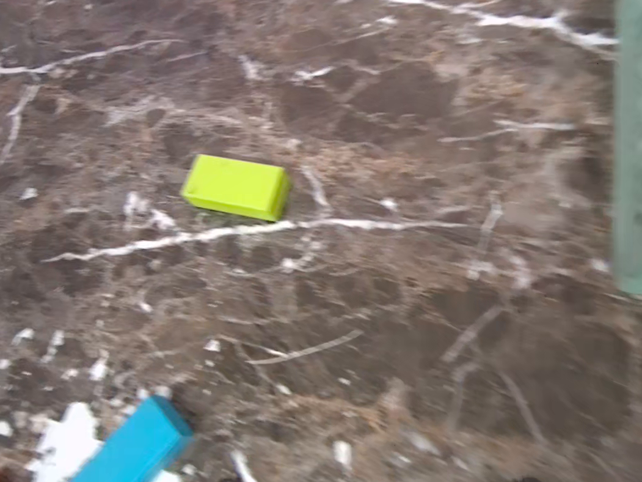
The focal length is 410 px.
is point (434, 286) behind point (472, 444) depth-wise
Yep.

is point (55, 383) behind point (375, 414) depth-wise
Yep.

Please tell me the depth of point (326, 480) as seen from the camera. Report lengths in millimeters.
204 mm, roughly.

